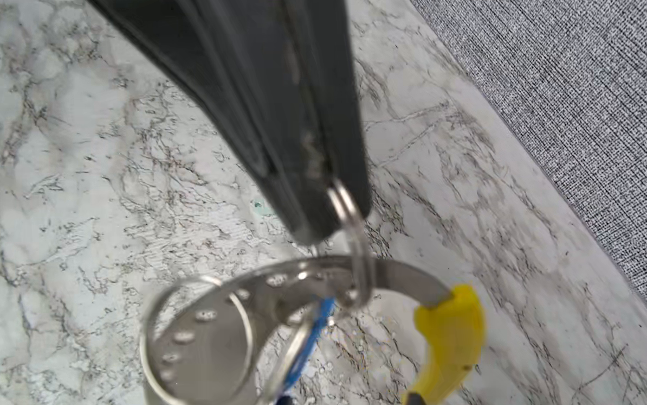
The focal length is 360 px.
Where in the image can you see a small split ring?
(347, 210)

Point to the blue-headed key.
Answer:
(312,340)

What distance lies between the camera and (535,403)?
337mm

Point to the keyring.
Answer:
(246,320)

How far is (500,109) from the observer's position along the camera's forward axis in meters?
0.616

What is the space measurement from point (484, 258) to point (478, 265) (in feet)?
0.044

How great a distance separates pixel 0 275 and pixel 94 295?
2.62 inches

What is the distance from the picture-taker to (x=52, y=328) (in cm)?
28.8

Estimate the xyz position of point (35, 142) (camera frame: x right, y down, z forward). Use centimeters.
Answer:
(-26.8, -5.2, 36.6)

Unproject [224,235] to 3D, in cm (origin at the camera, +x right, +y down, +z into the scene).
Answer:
(-9.4, 2.9, 35.8)

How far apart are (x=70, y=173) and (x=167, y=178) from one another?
0.266 ft

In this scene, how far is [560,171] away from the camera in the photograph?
0.543 metres

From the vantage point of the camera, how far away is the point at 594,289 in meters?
0.432

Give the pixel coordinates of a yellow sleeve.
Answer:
[454, 340]

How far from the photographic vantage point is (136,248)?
0.333m

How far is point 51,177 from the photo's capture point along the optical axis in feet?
1.153

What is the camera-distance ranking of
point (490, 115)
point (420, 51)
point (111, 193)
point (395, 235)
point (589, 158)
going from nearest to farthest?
1. point (111, 193)
2. point (395, 235)
3. point (589, 158)
4. point (490, 115)
5. point (420, 51)

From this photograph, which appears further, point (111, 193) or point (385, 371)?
point (111, 193)

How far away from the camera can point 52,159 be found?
1.185ft

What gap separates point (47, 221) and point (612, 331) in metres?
0.594

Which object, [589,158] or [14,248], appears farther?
[589,158]
